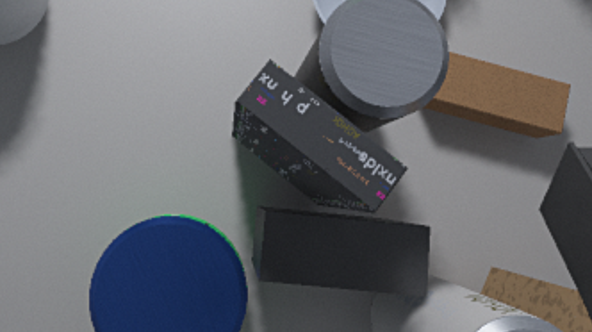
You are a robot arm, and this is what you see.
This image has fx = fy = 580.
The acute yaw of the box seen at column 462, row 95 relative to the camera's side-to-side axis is 14°.
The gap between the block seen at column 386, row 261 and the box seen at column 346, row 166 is 0.4 cm.
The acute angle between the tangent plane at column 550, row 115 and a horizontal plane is 0°.
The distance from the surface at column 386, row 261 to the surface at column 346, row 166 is 7.8 cm.
